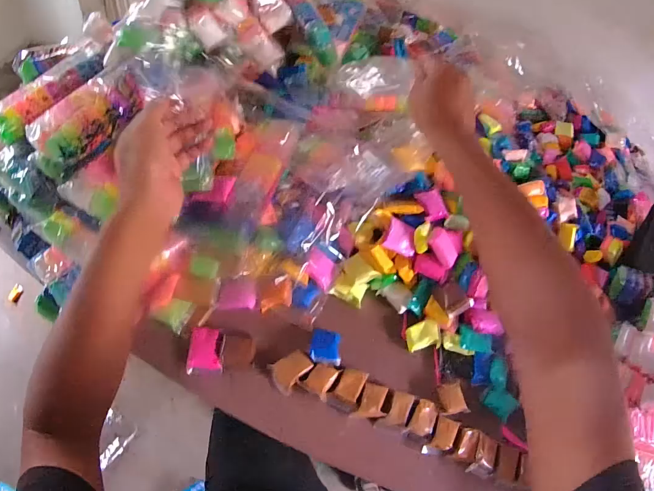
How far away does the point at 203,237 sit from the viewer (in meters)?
0.565

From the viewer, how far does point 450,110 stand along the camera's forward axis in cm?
39.2

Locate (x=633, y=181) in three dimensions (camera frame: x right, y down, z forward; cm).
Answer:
(84.7, -17.8, 76.2)

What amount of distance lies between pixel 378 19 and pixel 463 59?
27.6 cm

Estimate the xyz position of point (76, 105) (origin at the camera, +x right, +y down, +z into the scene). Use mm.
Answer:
(-375, -219, 452)

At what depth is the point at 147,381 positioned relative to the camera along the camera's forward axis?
3.477 feet

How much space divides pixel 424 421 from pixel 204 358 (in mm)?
352

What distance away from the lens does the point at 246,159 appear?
0.619 metres

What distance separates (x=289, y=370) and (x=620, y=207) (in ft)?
3.007

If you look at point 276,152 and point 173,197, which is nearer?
point 173,197

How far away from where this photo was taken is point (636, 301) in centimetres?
56.4

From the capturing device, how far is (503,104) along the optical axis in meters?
0.857

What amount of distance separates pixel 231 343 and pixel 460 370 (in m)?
0.376

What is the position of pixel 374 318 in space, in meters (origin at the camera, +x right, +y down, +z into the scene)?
(0.081, 0.122, 0.619)

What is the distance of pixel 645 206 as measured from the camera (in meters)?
0.727

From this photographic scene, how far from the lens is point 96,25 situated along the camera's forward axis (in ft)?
1.727

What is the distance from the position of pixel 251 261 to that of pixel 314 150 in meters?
0.259

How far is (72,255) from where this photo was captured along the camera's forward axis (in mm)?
486

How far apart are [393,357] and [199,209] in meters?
0.390
